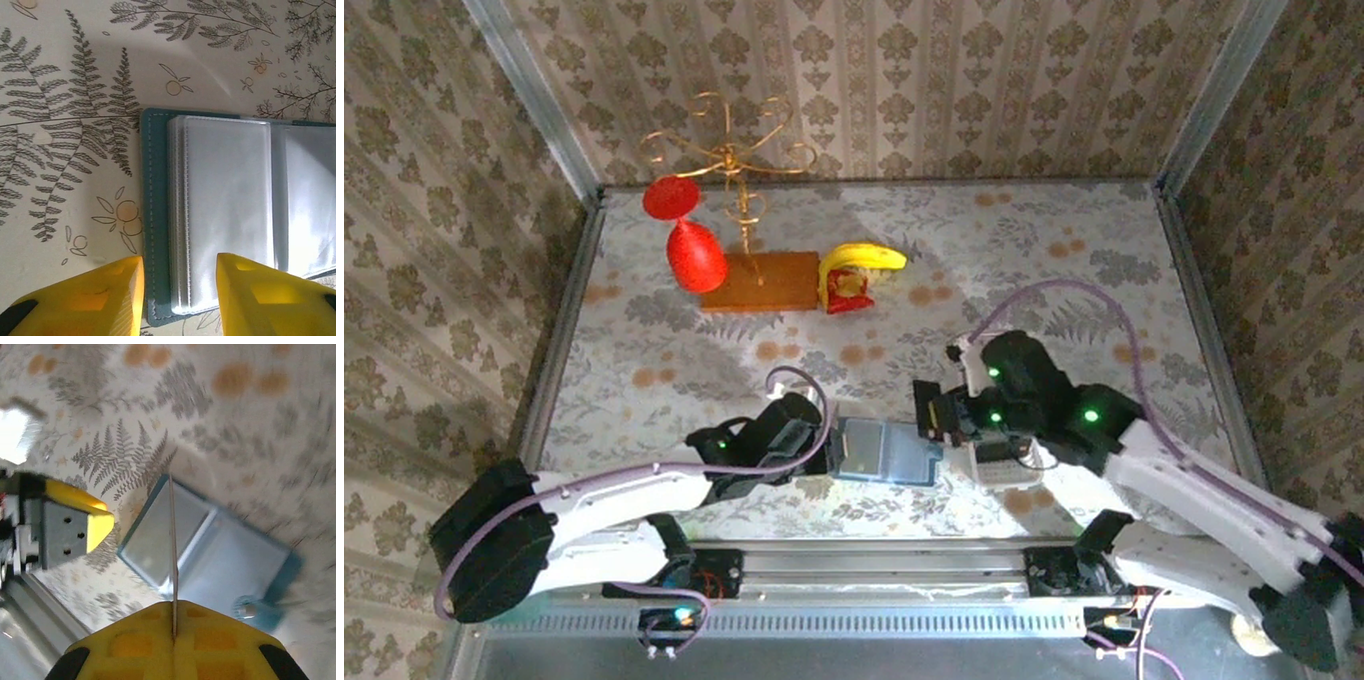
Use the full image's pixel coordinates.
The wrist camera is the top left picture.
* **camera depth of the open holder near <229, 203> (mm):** 138
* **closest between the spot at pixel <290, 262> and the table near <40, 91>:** table near <40, 91>
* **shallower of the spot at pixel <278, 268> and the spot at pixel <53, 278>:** spot at pixel <53, 278>
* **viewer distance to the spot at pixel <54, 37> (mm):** 119
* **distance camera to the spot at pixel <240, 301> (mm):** 62
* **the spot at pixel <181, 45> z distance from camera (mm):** 145
